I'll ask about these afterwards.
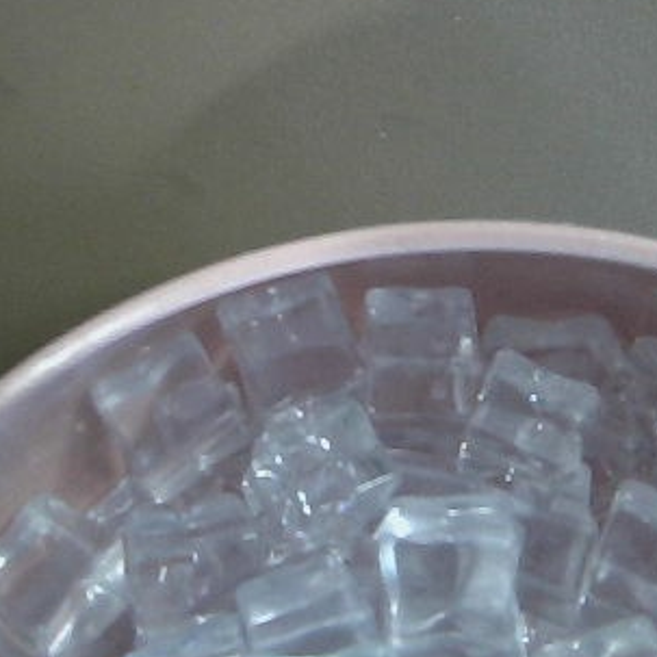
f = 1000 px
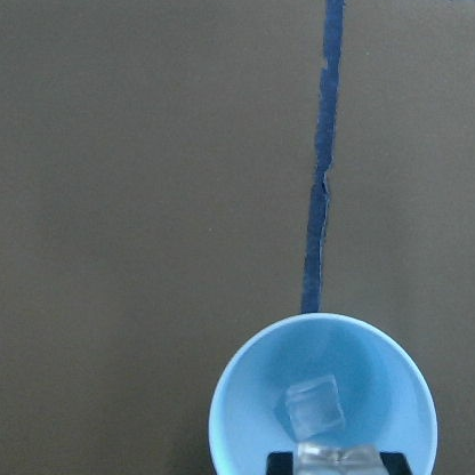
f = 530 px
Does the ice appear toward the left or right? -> Right.
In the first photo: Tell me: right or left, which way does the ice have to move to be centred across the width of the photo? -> Right.
